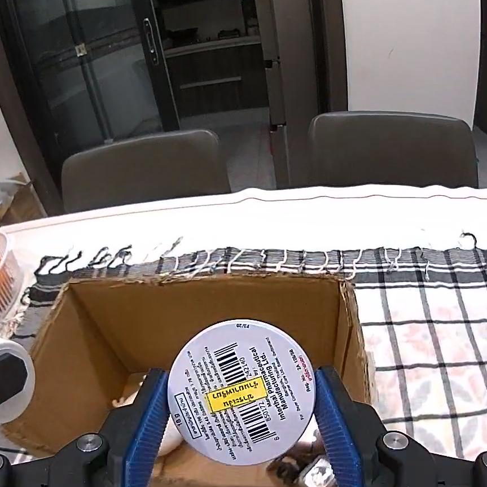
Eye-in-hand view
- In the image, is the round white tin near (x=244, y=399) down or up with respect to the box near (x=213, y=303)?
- down
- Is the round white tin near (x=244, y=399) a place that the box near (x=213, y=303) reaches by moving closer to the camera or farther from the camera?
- closer
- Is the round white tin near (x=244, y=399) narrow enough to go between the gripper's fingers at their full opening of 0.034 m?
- nope
